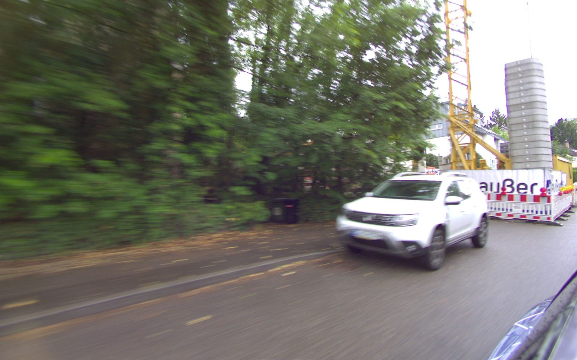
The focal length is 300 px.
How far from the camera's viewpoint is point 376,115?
8.64 m

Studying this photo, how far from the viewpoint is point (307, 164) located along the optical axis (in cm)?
1252

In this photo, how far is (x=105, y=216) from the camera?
5342 mm

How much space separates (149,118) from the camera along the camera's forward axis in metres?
7.81

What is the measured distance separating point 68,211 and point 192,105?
3.22 metres

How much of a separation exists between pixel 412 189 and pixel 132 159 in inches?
273

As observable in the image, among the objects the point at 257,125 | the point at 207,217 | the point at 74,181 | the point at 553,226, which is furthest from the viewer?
the point at 553,226

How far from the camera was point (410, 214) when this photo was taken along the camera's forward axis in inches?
194

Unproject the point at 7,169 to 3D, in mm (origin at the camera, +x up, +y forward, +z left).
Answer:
(139, 5622, 5231)

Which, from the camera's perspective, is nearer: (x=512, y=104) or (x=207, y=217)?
(x=207, y=217)

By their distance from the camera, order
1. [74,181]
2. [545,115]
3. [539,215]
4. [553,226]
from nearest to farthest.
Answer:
[74,181]
[553,226]
[539,215]
[545,115]

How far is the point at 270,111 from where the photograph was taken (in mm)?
9141

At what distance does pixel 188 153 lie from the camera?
709 cm

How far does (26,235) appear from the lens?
17.0 ft

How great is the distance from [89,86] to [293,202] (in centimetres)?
740

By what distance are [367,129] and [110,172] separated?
21.6ft

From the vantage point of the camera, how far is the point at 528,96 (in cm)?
1309

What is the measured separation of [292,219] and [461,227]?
20.2 feet

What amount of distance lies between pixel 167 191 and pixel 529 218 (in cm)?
1302

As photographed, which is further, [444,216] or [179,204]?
[179,204]

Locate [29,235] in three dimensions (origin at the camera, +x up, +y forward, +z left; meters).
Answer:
(-1.00, 5.23, 4.48)

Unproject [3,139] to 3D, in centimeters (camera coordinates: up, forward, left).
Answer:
(68, 559, 527)

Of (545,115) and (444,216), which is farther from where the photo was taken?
(545,115)
